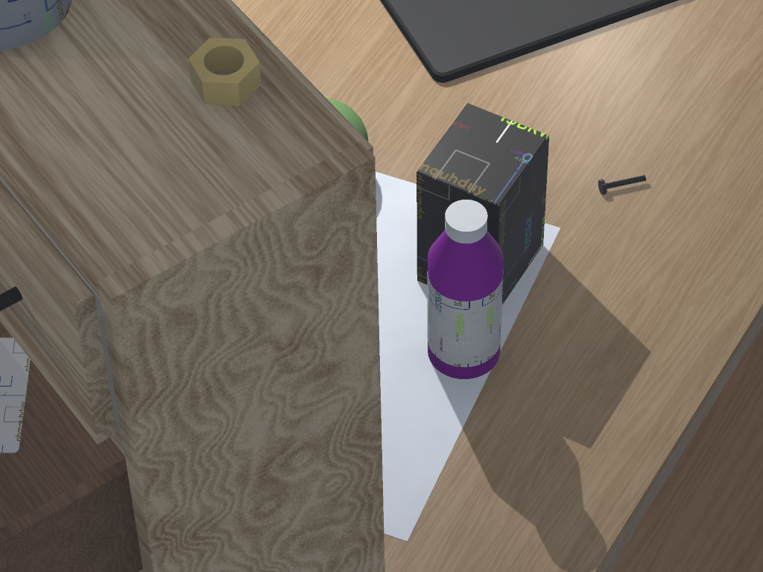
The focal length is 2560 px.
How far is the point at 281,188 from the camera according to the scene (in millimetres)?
1288

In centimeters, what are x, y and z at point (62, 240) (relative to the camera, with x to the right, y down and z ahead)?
(-15.9, -2.3, 127.1)

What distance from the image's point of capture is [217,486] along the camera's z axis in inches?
55.75

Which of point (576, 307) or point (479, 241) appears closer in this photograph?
point (479, 241)

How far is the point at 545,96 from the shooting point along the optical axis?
2.090 metres

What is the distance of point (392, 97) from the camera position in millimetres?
2092

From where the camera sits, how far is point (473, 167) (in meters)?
1.871

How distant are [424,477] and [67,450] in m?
0.401

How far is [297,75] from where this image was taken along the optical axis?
1338 millimetres

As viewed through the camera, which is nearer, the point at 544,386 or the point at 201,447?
the point at 201,447

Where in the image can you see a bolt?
[618,183]

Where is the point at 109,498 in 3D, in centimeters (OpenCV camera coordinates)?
(-14.9, 11.6, 140.0)

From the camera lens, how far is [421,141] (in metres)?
2.061

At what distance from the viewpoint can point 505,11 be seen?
2135 millimetres

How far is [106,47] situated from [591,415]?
651mm

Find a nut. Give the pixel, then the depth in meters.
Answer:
[222, 59], 1.336 meters

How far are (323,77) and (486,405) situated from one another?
0.359 meters

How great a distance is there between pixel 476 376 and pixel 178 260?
67.6 centimetres

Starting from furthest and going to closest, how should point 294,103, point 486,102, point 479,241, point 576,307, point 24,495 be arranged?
point 486,102 > point 576,307 > point 479,241 > point 24,495 > point 294,103
